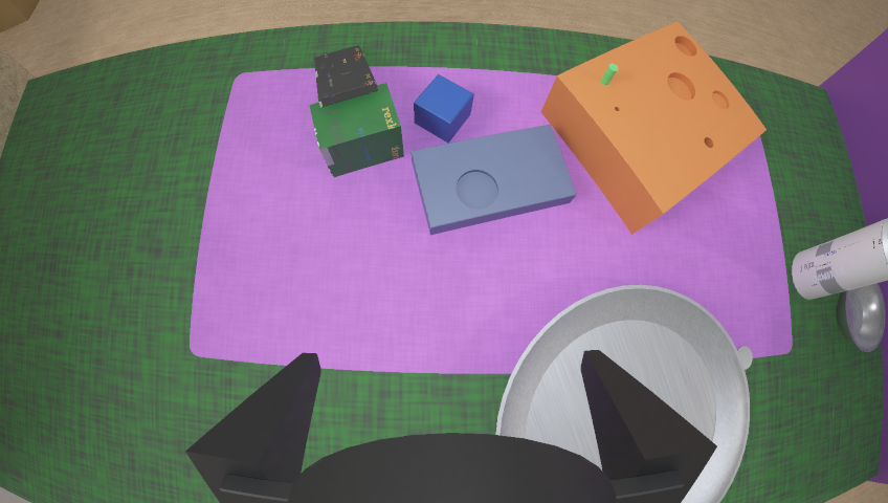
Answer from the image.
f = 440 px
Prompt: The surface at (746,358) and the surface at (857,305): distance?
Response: About 20.2 centimetres.

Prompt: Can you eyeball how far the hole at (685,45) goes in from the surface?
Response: About 1.1 centimetres.

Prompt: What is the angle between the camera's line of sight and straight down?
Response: About 14°.

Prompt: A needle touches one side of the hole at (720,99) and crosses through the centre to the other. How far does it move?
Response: About 2.1 centimetres.

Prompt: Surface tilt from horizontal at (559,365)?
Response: About 0°.

